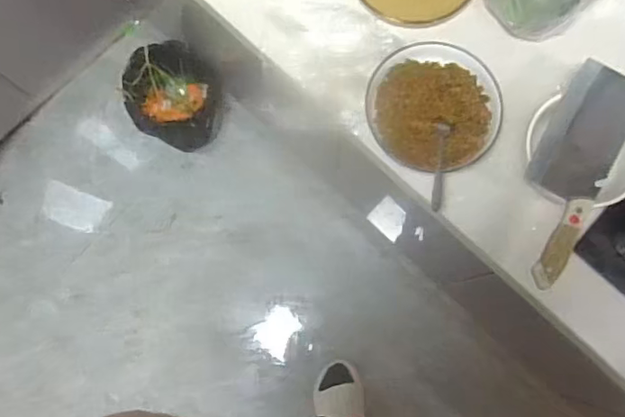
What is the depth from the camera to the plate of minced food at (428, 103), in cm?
81.0
